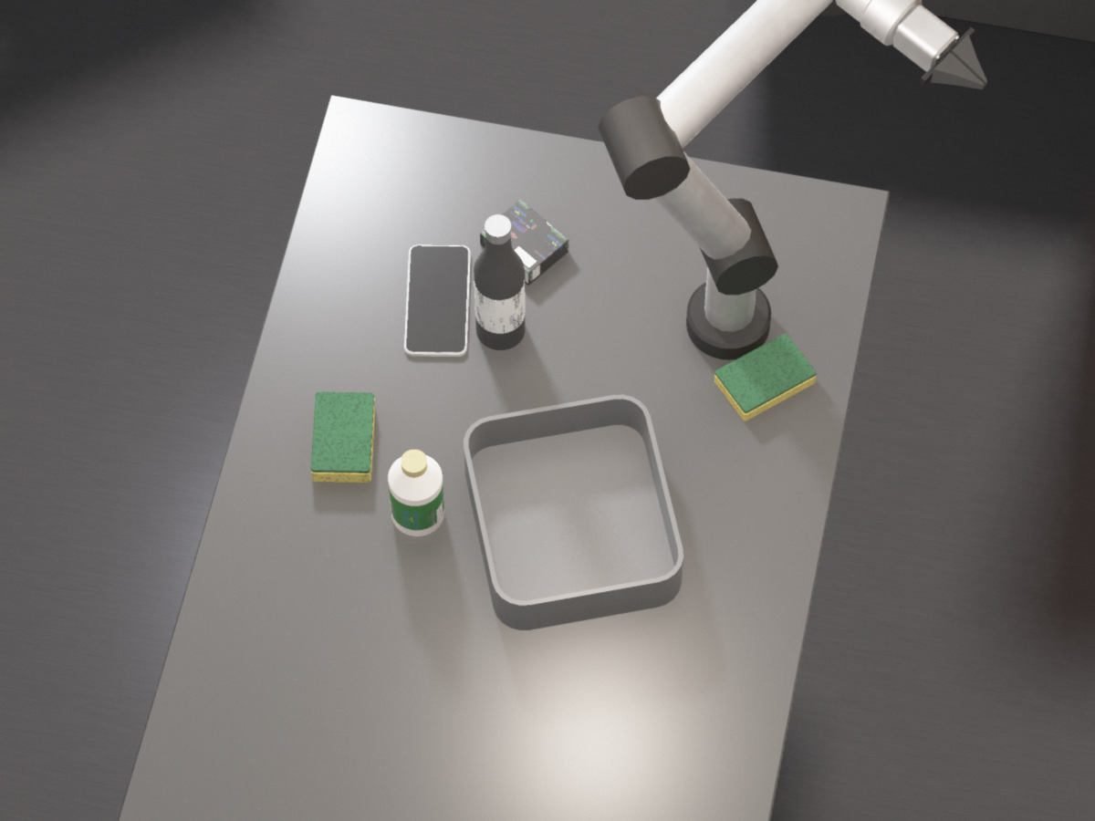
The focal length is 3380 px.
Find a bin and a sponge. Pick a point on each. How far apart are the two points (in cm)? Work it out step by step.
Bin: at (572, 512), depth ~ 397.9 cm
Sponge: at (343, 437), depth ~ 400.0 cm
Difference in the image plane ~ 28.5 cm
Depth difference = 400.0 - 397.9 = 2.1 cm
Distance = sqrt(difference in the image plane**2 + depth difference**2) = sqrt(28.5**2 + 2.1**2) = 28.6 cm
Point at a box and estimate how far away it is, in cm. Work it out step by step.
Position in the image: (533, 240)
Edge pixels: (505, 212), (551, 266)
Span in pixels = sqrt((551 - 505)**2 + (266 - 212)**2) = 71 px
True span ~ 9.0 cm
Depth = focal length * true span / span in pixels = 3380 * 9.0 / 71 = 428.5 cm
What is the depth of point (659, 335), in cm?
410.4
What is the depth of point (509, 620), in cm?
389.2
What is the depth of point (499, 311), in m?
4.015
